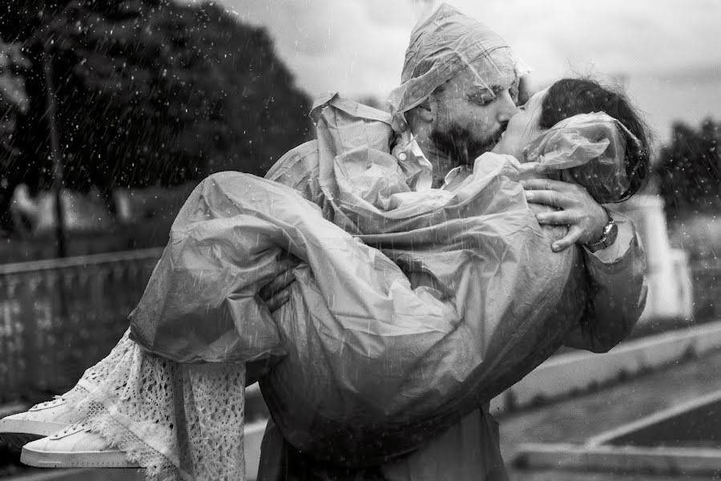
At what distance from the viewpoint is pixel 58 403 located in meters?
2.28

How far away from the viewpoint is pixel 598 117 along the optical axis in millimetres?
2016

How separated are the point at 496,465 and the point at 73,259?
438 cm

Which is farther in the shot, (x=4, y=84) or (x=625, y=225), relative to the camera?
(x=4, y=84)

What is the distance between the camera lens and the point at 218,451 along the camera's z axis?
6.52 feet

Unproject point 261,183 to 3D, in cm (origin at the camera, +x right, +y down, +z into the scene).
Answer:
(-25, -14, 207)

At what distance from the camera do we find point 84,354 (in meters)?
5.74

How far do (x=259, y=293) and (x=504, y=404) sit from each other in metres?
6.02

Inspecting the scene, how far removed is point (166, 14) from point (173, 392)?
4.89 m

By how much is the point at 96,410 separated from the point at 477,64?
1.34 m

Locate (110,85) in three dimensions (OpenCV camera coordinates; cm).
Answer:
(-180, -112, 605)

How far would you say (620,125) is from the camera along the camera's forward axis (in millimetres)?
2035

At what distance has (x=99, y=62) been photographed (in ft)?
19.8

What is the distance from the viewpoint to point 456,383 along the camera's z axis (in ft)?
6.08

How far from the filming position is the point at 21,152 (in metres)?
6.22

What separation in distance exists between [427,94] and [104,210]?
16.9ft

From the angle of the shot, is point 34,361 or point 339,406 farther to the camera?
point 34,361

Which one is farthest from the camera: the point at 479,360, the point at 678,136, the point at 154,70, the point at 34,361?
the point at 678,136

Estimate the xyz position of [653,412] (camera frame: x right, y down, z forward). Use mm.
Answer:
(2664, 1564, 7617)

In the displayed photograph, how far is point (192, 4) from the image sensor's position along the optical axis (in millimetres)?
6629

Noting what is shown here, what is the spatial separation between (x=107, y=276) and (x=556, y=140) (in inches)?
181

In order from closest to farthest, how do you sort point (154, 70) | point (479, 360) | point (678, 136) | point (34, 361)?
point (479, 360), point (34, 361), point (154, 70), point (678, 136)
